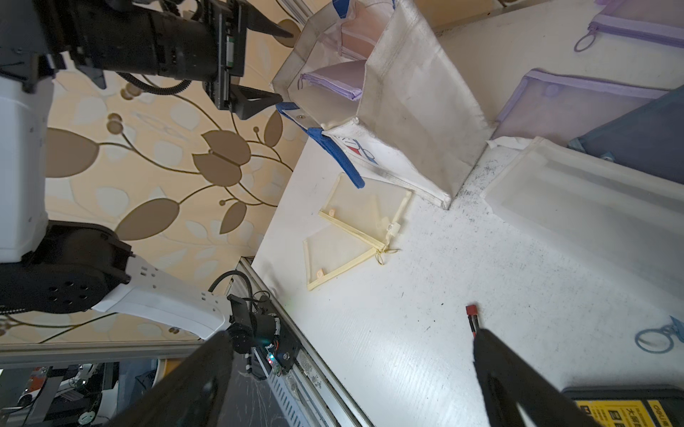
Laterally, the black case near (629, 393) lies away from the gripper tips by 249 millimeters right.
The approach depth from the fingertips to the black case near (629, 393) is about 61 millimeters.
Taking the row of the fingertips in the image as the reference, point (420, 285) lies above it.
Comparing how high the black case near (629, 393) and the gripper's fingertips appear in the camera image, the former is lower.
